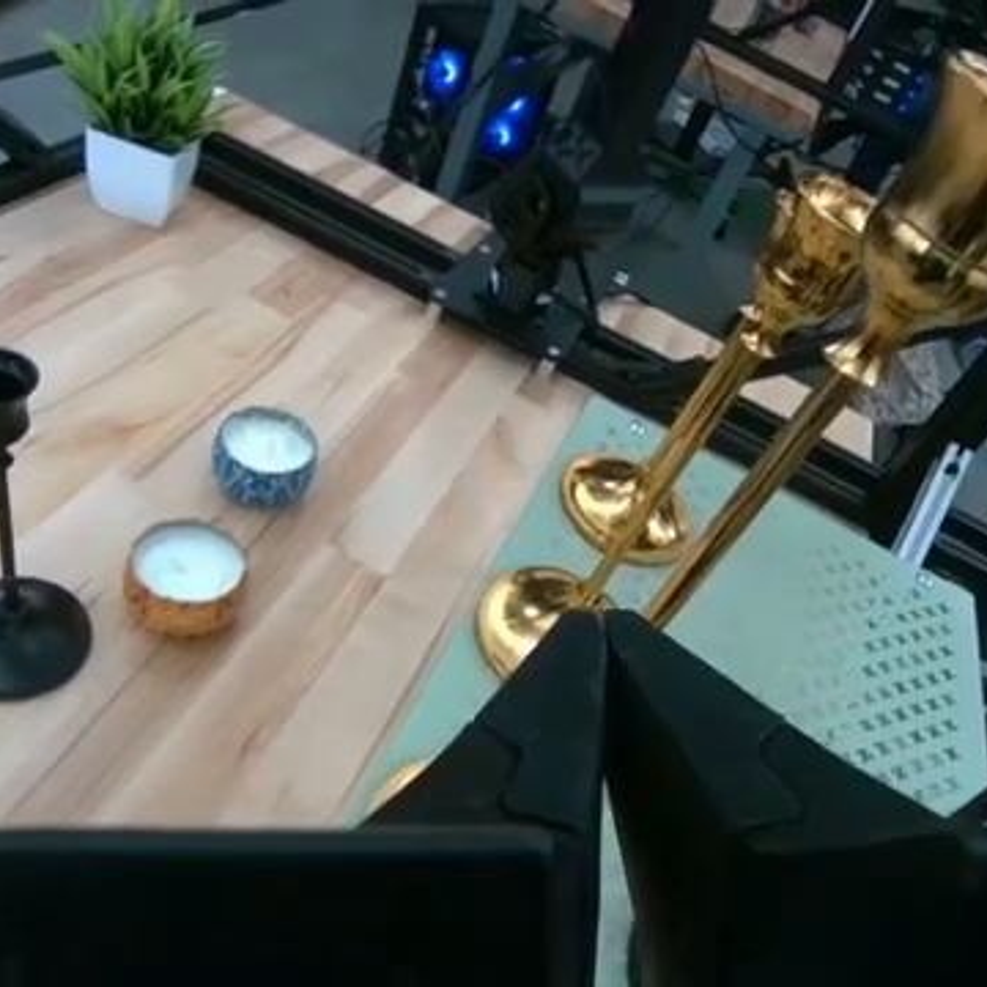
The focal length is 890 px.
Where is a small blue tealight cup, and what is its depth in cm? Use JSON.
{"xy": [264, 442], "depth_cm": 56.1}
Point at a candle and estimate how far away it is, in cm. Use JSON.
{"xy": [185, 557], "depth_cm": 48.5}
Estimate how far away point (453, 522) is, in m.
0.627
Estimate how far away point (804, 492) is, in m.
0.804
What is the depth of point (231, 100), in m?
0.964
